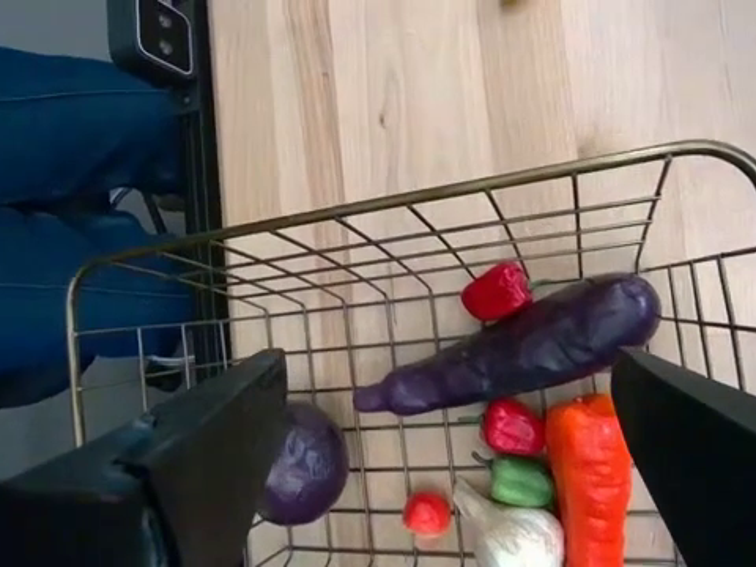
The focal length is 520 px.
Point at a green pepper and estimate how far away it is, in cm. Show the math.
Location: (520, 474)
Edges: (492, 481), (552, 481)
Span in the image = 552 − 492 = 60 px
True span ≈ 3.2 cm
Distance from the camera = focal length × true span / span in the image = 520 × 3.2 / 60 = 27.7 cm
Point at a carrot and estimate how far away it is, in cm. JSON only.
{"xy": [586, 446], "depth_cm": 25.4}
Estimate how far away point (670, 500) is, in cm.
8.9
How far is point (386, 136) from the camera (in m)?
0.324
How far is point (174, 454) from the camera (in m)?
0.063
